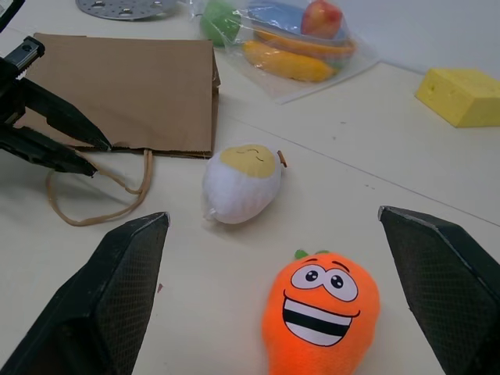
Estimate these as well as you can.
distance camera the white-and-yellow egg plush at (x=242, y=179)
[millimetres] Number only. -> 241
From this photo, how wide is the white-and-yellow egg plush at (x=242, y=179) in millimetres? Number only. -> 64
please estimate depth for the plush toy at (x=323, y=304)
[millimetres] Number only. -> 166
Tell me how far it is between the plush toy at (x=323, y=304) and the white-and-yellow egg plush at (x=242, y=179). [millimetres] Number only. -> 111
